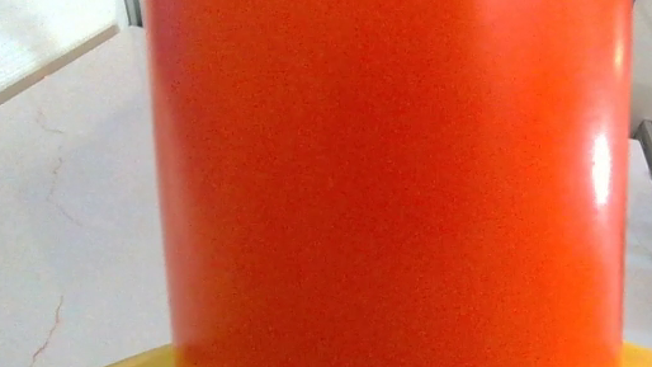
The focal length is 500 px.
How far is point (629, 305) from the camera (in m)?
0.42
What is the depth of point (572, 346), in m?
0.05
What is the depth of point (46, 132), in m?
0.49
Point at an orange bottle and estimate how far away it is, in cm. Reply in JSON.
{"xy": [393, 231], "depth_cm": 4.8}
